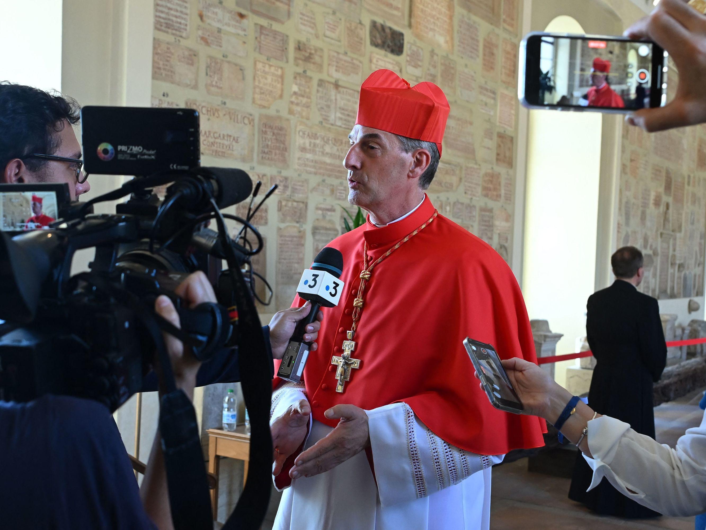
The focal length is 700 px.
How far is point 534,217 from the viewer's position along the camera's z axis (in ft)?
29.5

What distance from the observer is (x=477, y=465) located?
1.93 meters

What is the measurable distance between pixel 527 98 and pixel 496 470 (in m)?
5.56

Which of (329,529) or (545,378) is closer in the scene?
(545,378)

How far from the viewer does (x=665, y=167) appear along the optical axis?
1092 centimetres

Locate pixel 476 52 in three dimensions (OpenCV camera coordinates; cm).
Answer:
(115, -197, 651)

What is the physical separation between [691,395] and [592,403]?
551 cm

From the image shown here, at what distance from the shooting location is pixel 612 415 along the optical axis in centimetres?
520

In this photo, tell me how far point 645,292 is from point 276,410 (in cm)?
935

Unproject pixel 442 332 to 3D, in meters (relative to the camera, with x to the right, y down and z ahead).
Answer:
(0.26, 0.20, 2.07)

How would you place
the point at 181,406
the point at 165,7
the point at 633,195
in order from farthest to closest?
the point at 633,195 > the point at 165,7 > the point at 181,406

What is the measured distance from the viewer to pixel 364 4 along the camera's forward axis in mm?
5183

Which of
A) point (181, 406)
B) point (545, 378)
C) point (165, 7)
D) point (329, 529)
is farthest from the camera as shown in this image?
point (165, 7)

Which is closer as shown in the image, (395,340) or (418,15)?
(395,340)

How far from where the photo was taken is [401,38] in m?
5.60

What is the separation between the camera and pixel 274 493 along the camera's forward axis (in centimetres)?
450

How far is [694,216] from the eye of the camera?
40.3 feet

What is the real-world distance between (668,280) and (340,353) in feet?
34.3

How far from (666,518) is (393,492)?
4.07 meters

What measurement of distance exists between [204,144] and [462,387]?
8.44 feet

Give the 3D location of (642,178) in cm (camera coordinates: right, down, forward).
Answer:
(416, -125, 1004)

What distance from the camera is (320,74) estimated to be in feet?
15.9

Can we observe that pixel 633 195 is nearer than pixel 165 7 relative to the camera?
No
